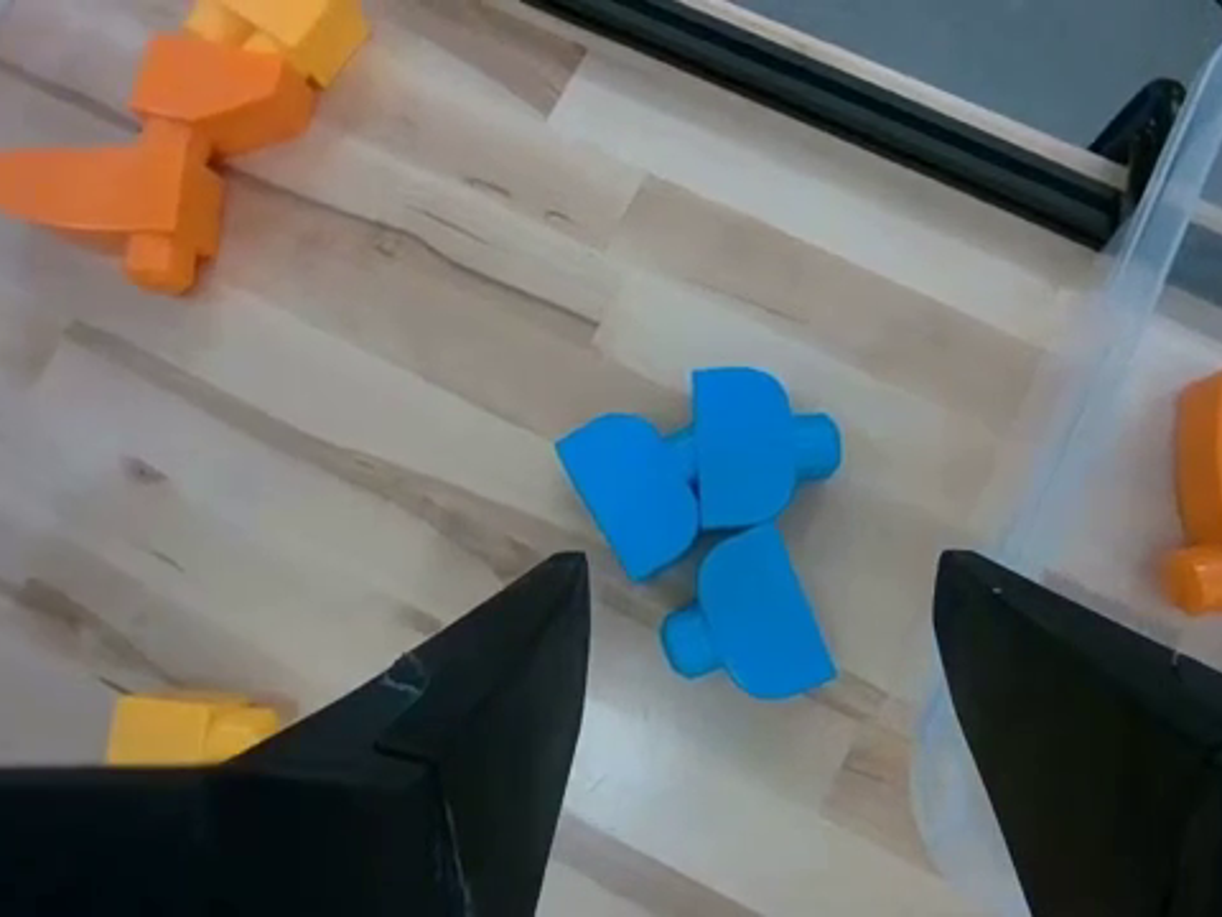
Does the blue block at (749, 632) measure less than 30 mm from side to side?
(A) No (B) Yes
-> A
